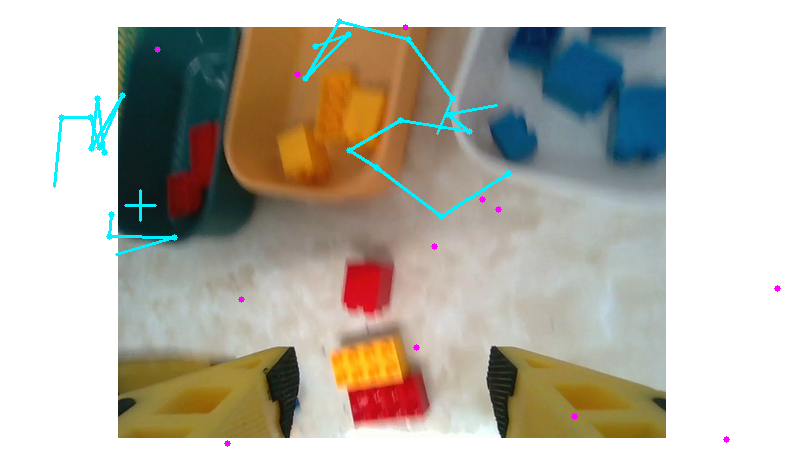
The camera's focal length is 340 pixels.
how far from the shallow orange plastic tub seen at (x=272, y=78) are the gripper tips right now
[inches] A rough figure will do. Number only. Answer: 13
